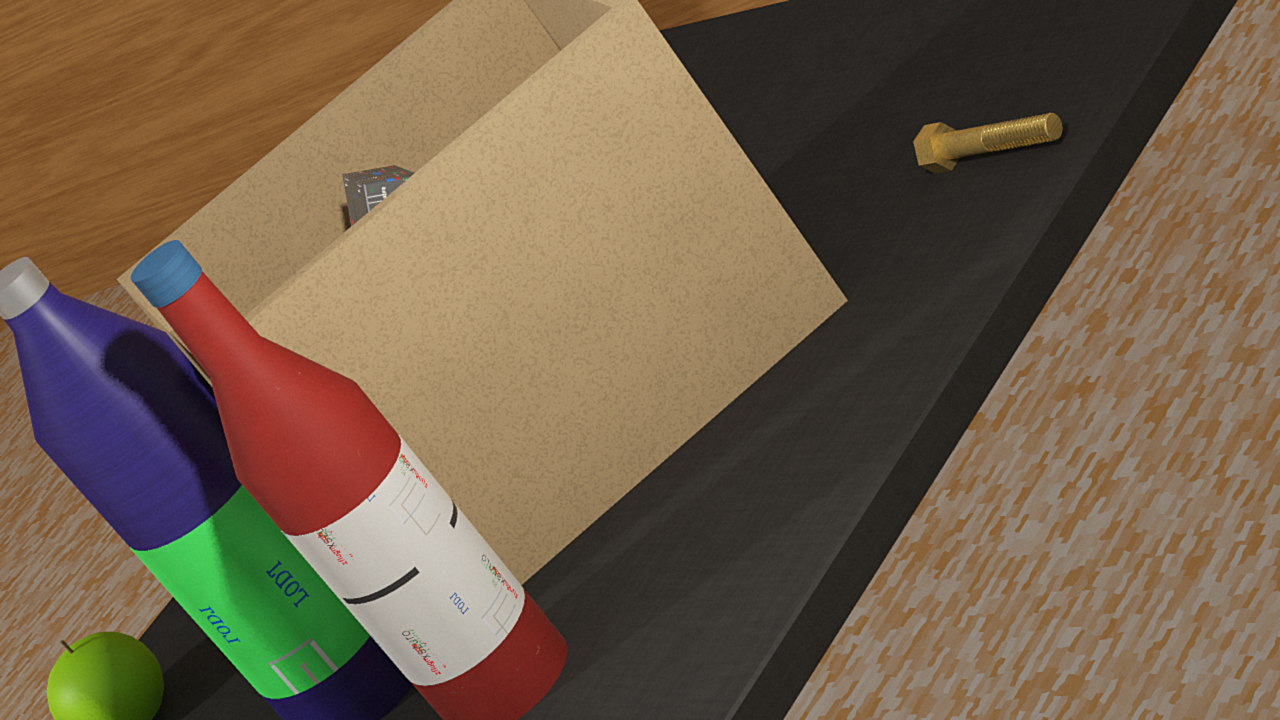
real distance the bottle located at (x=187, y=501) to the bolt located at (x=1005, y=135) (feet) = 1.7
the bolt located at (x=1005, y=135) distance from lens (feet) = 5.3
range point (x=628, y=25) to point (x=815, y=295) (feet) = 0.6
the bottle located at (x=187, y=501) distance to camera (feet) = 4.9
